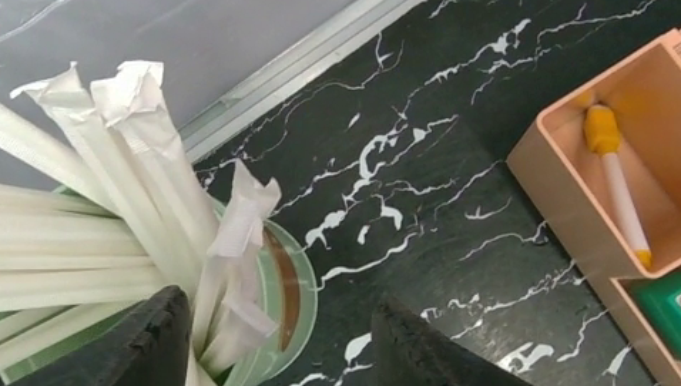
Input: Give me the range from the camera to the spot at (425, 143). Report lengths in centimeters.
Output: Approx. 37.0 cm
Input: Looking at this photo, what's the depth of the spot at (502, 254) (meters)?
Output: Approx. 0.356 m
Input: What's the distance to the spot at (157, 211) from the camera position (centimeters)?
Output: Approx. 19.5 cm
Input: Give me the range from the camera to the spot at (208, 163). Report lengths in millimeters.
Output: Approx. 383 mm
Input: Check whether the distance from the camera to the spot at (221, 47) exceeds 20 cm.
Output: Yes
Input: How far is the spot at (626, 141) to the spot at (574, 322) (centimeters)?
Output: Approx. 10.1 cm
